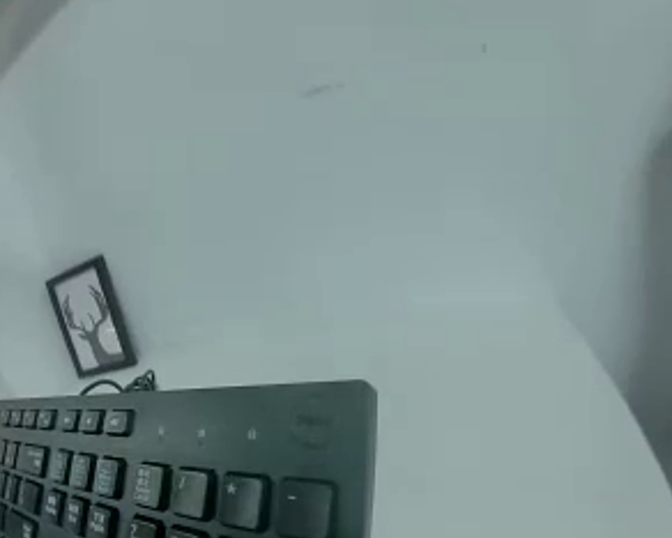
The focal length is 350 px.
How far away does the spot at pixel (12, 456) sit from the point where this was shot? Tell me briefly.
The depth is 100 mm.
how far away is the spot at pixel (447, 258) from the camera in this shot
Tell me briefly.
It's about 432 mm away.
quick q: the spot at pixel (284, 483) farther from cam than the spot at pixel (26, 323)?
Nope.
